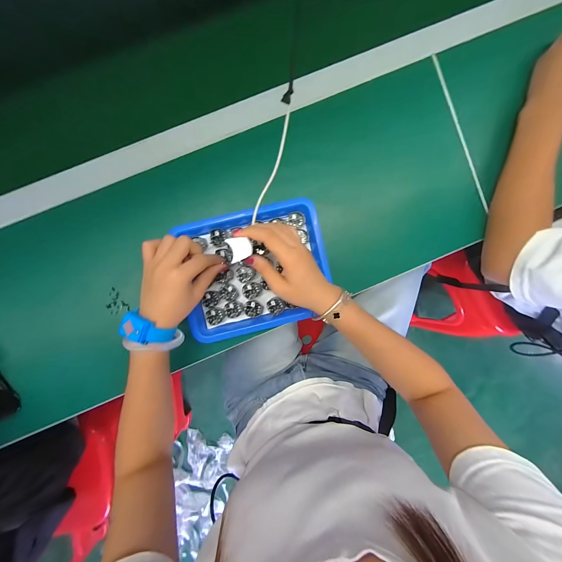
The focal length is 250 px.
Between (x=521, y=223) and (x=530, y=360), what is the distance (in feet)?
3.984

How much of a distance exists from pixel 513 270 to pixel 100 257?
2.232ft

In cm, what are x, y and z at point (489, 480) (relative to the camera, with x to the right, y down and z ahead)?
(16.9, 16.1, 20.1)

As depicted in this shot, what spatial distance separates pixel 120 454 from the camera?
0.956 ft

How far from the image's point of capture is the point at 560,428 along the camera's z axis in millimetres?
1181

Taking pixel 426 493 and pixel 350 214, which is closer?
pixel 426 493

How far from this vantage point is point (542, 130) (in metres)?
0.356

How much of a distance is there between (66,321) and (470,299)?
0.948m

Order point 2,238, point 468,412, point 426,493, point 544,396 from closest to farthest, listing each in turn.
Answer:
point 426,493, point 468,412, point 2,238, point 544,396

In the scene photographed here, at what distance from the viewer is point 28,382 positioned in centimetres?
42.0

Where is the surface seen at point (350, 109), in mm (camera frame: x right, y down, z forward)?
(111, -273, 395)

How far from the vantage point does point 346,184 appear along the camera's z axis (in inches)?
17.38

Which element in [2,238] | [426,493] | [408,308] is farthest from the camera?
[408,308]

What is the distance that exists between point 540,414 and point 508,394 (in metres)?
0.211

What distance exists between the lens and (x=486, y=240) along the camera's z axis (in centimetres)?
39.5

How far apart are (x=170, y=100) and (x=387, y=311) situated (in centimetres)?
117.8

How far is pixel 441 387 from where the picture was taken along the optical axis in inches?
12.01

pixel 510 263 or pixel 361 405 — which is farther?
pixel 361 405

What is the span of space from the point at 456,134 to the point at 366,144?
13.2 cm

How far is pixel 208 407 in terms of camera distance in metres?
1.062

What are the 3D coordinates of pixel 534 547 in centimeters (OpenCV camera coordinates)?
(15.8, 16.7, 15.5)

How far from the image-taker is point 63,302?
1.450 ft

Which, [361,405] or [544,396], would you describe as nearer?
[361,405]
